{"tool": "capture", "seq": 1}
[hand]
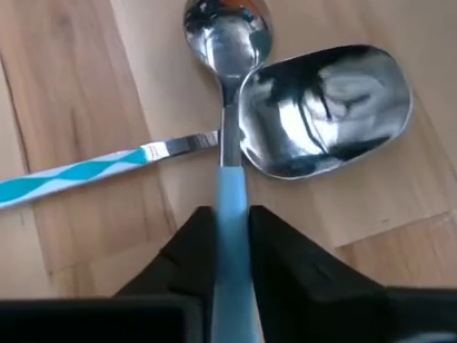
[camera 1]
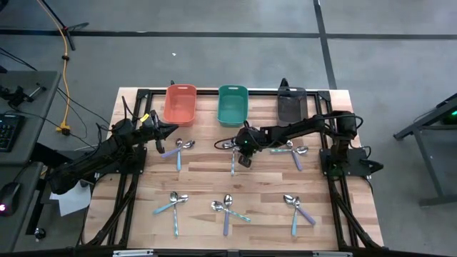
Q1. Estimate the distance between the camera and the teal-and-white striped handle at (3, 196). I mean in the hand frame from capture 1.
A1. 10.4cm.

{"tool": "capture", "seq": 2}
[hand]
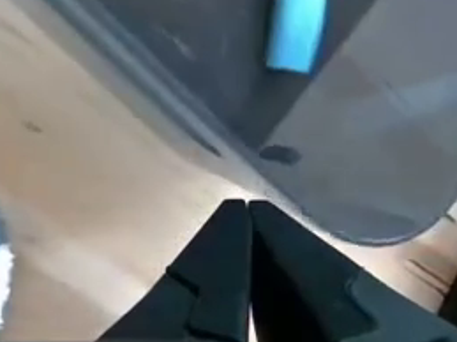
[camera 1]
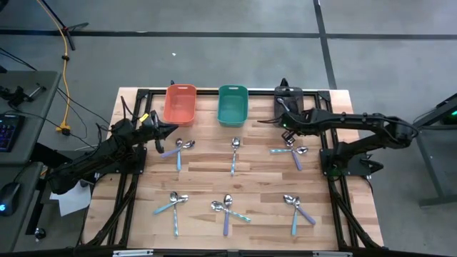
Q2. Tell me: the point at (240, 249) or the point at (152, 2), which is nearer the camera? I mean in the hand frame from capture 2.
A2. The point at (240, 249).

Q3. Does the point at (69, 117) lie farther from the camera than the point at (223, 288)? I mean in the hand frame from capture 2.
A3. Yep.

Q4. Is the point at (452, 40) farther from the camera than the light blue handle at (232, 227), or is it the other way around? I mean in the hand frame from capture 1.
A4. The point at (452, 40).

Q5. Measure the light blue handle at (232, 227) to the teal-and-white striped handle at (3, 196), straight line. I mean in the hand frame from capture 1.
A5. 7.0cm.

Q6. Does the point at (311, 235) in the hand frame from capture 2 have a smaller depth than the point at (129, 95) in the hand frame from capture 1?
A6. Yep.

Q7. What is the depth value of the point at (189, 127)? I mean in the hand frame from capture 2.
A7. 18.8cm.

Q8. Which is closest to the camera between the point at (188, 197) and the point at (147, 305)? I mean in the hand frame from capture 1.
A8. The point at (147, 305).

